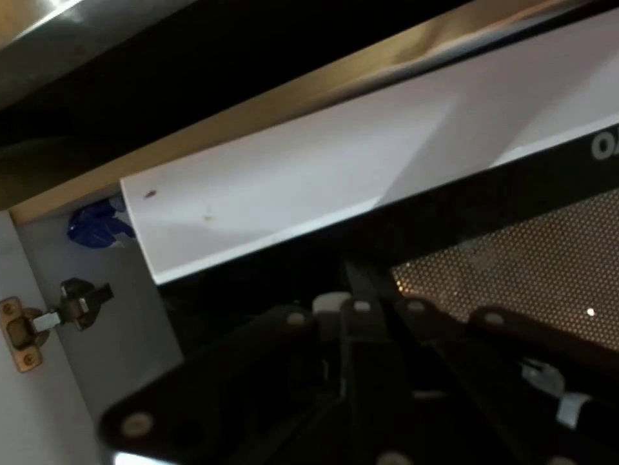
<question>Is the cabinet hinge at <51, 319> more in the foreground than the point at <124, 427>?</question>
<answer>No.</answer>
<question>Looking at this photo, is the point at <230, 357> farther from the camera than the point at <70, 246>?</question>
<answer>No.</answer>
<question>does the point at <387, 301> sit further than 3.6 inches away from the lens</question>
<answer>Yes.</answer>
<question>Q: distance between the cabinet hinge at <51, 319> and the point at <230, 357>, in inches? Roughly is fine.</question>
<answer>The segment joining the cabinet hinge at <51, 319> and the point at <230, 357> has a length of 14 inches.</answer>
